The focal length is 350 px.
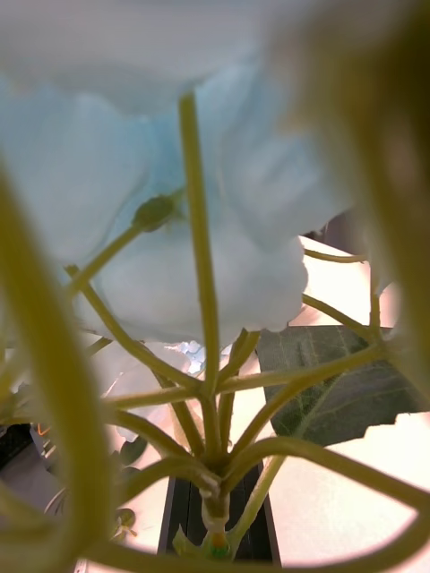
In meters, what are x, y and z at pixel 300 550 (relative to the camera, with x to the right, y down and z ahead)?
(0.107, 0.313, 0.414)

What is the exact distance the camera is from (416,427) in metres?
0.450

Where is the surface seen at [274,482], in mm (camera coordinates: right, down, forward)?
(90, 274, 492)

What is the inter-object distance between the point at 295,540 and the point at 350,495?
0.285 feet

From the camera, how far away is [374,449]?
457mm

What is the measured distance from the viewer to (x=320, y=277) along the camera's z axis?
79.7 centimetres

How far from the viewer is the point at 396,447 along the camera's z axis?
0.445 meters

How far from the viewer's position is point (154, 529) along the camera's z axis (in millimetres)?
531

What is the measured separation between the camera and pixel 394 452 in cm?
44.1

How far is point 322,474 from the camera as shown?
1.526 ft

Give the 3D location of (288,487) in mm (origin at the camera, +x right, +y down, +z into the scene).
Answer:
(107, 273, 476)

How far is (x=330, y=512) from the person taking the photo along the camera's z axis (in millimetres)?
427

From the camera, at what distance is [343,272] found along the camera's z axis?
30.04 inches
